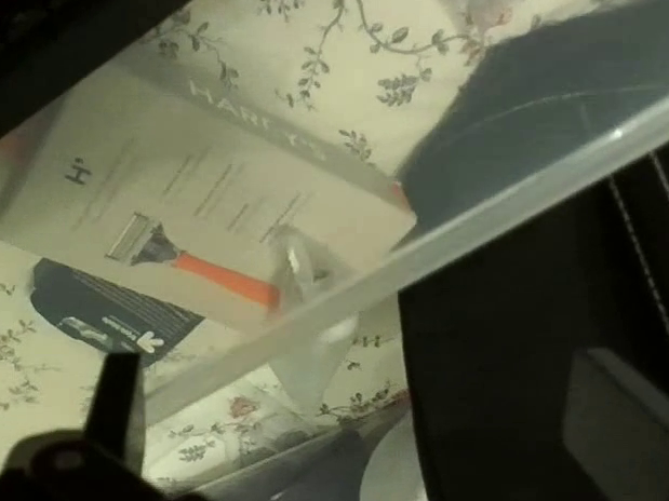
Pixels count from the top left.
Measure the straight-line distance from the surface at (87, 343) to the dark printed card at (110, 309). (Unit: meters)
0.037
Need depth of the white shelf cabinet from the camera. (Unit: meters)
Not visible.
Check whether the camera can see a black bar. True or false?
True.
